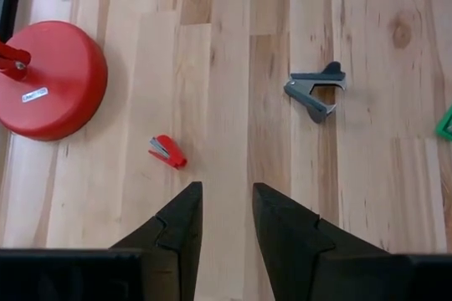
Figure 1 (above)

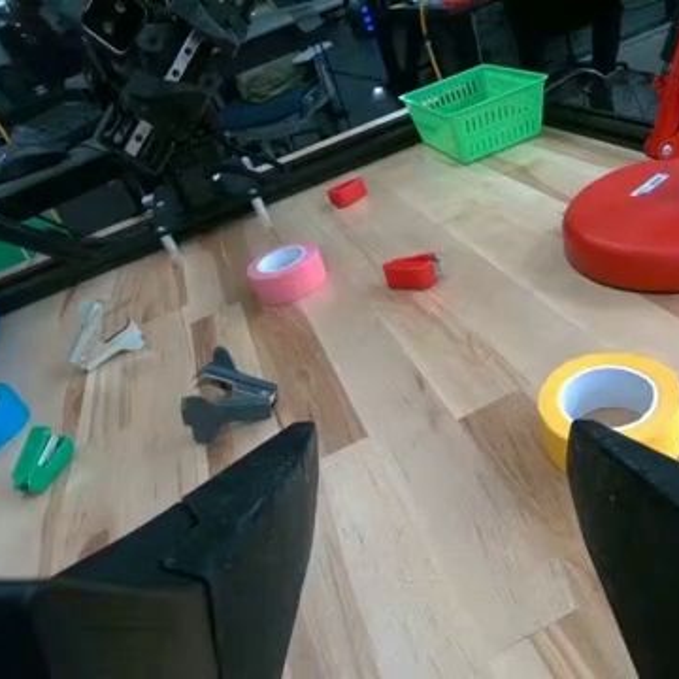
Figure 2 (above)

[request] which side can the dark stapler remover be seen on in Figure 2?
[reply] left
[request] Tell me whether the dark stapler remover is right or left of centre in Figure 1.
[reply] right
